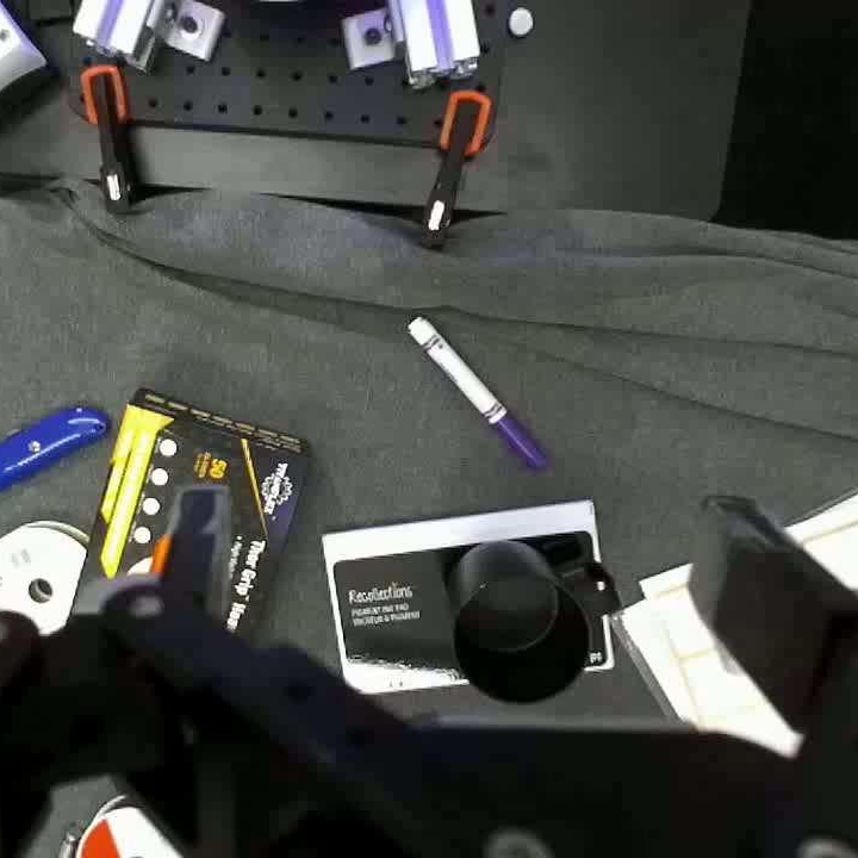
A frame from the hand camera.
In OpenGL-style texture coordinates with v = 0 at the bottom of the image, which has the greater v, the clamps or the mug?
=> the clamps
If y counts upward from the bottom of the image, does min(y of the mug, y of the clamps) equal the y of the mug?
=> yes
